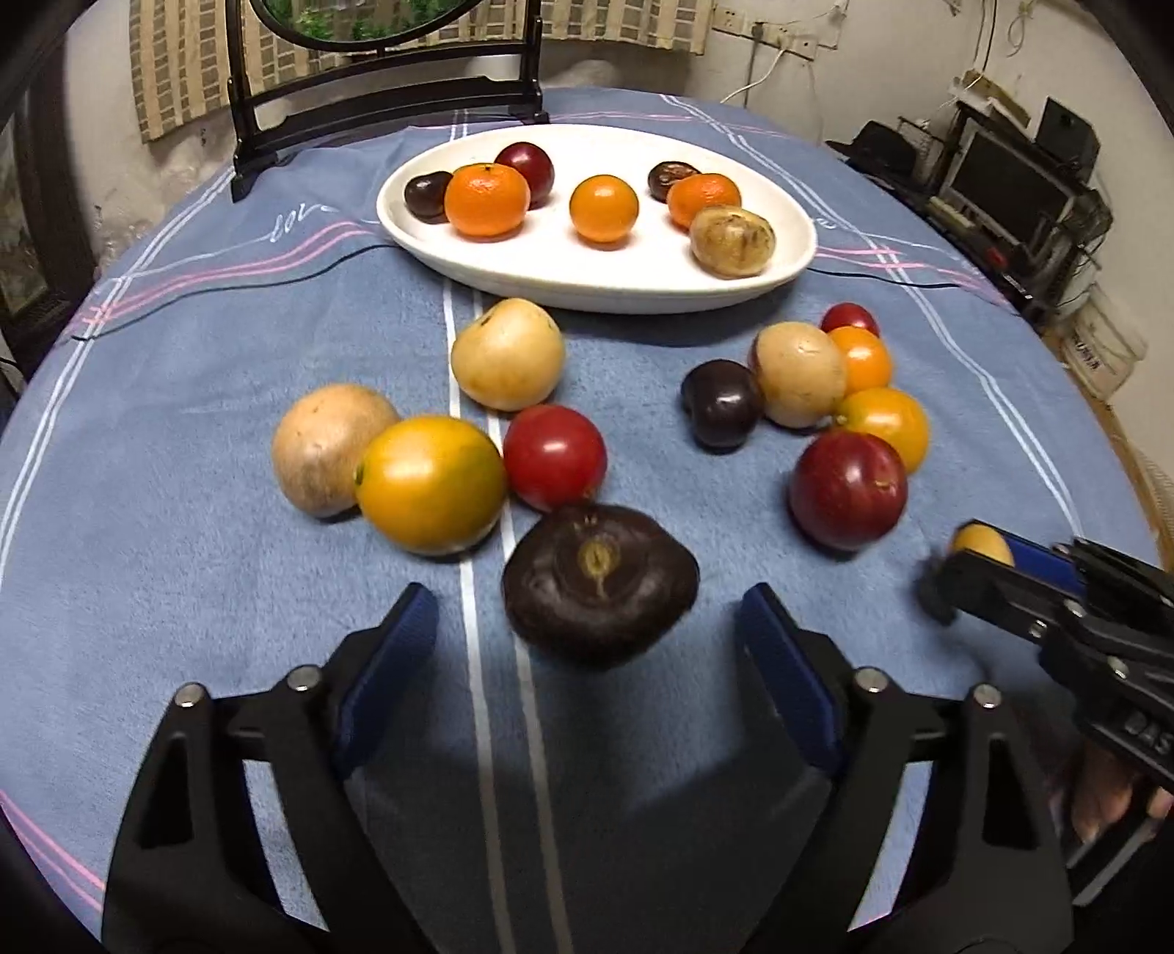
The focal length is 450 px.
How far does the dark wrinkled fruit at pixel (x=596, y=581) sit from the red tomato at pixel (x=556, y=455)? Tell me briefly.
Straight line: 1.4 inches.
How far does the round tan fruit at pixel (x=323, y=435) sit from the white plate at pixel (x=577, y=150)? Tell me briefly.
Straight line: 11.9 inches.
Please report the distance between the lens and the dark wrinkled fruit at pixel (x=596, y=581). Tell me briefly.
Close to 4.1 inches.
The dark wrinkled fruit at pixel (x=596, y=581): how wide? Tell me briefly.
1.6 inches
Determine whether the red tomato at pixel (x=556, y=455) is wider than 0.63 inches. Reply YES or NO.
YES
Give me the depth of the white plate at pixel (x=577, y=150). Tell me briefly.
Around 11.4 inches.
